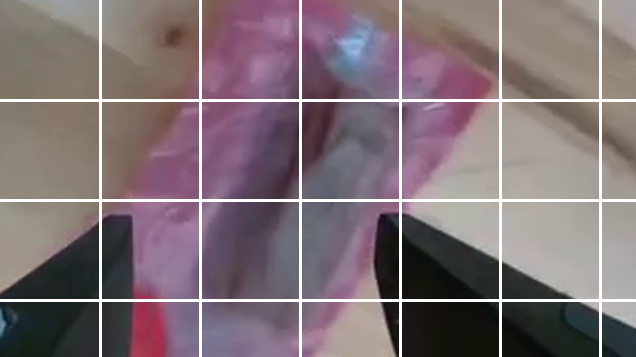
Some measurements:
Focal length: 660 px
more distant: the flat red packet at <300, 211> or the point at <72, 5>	The flat red packet at <300, 211>.
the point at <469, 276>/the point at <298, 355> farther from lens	The point at <298, 355>.
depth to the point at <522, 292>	8.2 cm.
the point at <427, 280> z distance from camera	9.2 cm.
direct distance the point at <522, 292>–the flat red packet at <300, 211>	9.1 cm.
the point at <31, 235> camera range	16.0 cm.
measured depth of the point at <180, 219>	16.4 cm.
